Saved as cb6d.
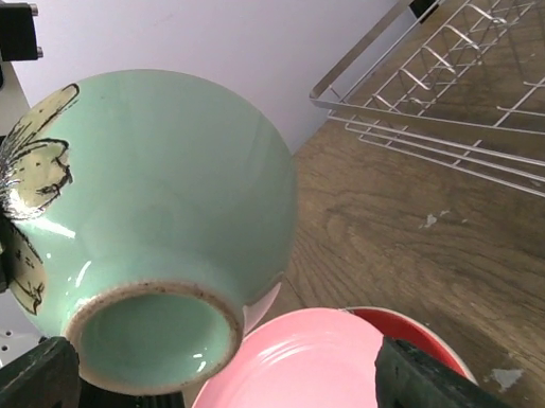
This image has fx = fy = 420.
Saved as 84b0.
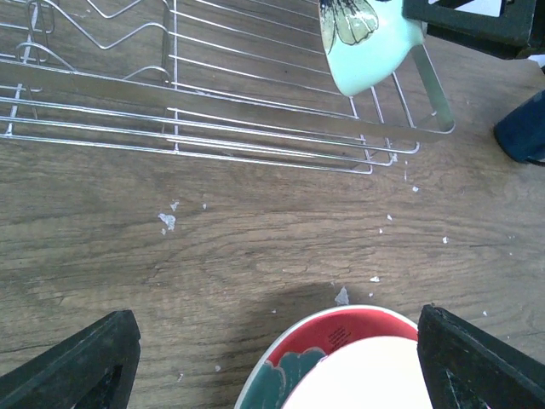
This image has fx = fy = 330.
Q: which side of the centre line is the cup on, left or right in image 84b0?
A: right
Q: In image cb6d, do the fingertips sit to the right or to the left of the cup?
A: right
